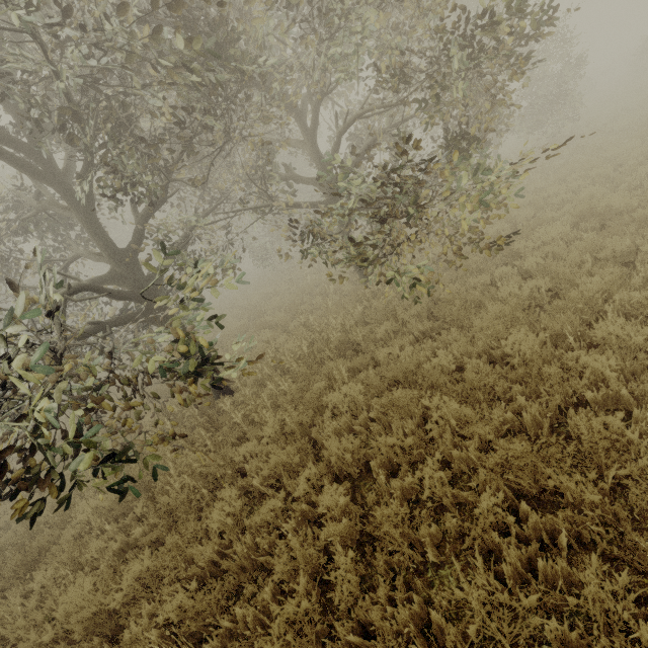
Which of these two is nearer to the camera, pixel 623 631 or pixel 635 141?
pixel 623 631

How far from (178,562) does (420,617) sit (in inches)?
136

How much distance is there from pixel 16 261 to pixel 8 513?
685 cm

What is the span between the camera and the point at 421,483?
4082 millimetres

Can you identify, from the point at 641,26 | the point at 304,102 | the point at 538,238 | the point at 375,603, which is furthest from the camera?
the point at 641,26

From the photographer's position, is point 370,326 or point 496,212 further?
point 496,212

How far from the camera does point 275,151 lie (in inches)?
387

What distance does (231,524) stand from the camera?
4418 mm

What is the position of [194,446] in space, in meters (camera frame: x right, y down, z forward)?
(-2.50, 2.36, 6.27)

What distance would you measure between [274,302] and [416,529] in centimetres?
1238

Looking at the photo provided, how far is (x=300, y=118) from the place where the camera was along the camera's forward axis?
877 cm

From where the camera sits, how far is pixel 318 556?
3791 mm

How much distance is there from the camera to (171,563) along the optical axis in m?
4.24

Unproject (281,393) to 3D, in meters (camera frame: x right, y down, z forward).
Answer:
(-0.92, 1.52, 7.08)

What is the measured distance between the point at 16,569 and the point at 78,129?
7878 millimetres

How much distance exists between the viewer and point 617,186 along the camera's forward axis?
8.96m

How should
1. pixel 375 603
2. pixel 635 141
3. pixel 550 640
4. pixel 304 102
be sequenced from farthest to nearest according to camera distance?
pixel 635 141 → pixel 304 102 → pixel 375 603 → pixel 550 640

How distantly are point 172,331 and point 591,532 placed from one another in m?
4.43

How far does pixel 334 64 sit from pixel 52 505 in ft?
38.7

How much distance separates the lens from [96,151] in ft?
19.2

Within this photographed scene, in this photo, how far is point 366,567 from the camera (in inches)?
139

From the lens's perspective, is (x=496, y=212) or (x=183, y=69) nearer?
(x=183, y=69)
